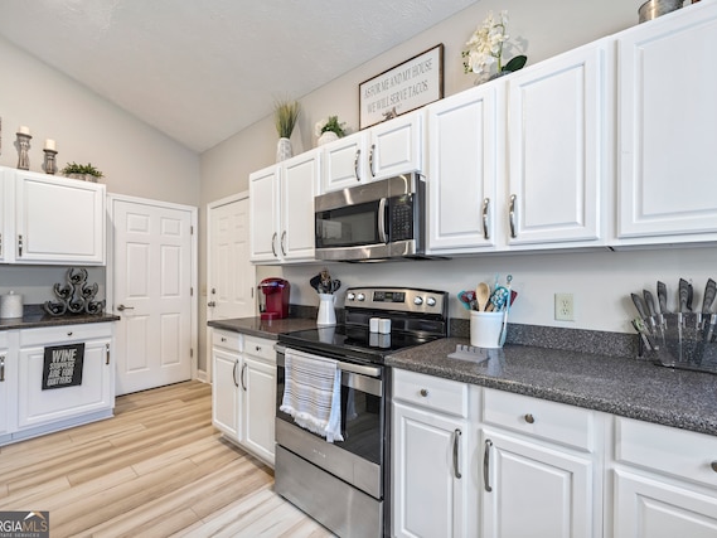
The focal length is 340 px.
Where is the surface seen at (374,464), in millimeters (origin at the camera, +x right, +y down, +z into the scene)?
(76, 868, 1523)

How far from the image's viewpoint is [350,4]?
2.09 metres

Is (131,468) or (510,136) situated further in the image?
(131,468)

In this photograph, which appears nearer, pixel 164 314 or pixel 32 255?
pixel 32 255

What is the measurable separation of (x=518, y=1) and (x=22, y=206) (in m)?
3.88

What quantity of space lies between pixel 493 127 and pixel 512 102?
118mm

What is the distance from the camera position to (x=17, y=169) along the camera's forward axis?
2.99 m

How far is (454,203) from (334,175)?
2.80 feet

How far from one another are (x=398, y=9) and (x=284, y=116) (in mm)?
1179

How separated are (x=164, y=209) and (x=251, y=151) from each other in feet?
4.41

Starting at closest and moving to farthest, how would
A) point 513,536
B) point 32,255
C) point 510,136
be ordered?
point 513,536 < point 510,136 < point 32,255

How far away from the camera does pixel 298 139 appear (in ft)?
9.88

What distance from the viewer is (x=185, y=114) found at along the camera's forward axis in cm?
366

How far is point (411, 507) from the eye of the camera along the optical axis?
143 cm

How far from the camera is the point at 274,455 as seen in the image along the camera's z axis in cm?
214

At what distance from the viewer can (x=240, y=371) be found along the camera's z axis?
237 cm

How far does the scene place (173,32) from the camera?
8.70ft

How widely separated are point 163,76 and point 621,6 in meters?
3.43

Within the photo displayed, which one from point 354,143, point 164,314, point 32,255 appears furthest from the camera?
point 164,314

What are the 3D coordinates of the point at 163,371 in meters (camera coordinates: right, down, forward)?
(-2.22, 1.16, 4.00)

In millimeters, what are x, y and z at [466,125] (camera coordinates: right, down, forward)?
(507, -668, 1575)

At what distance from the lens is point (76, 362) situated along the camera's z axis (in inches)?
116
